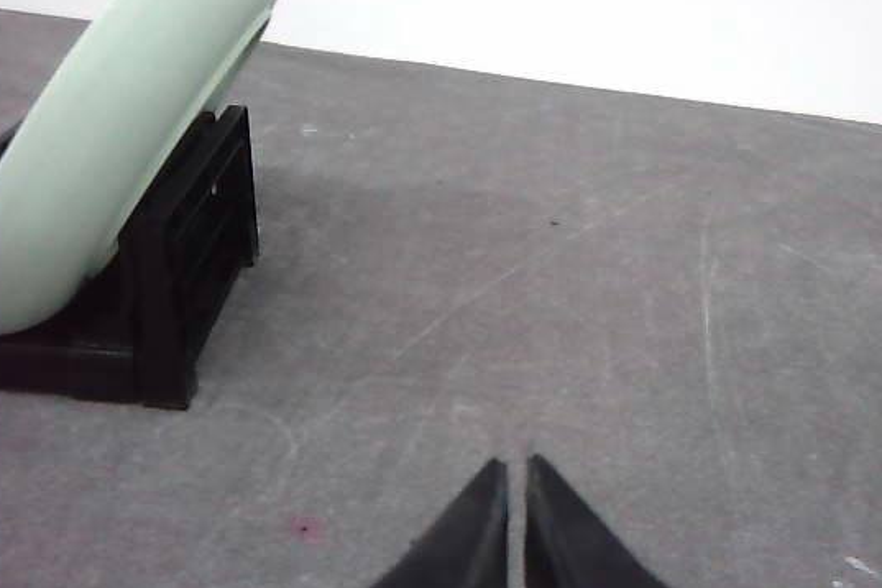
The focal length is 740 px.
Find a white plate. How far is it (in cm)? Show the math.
Location: (163, 53)
Edge pixels: (57, 70), (169, 150)
Size in pixels = √((169 - 57)² + (150 - 70)²) = 138 px
True size ≈ 4.0 cm
Depth = focal length · true size / size in pixels = 740 · 4.0 / 138 = 21.4 cm
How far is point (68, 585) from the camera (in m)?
0.219
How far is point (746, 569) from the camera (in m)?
0.257
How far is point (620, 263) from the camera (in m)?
0.424
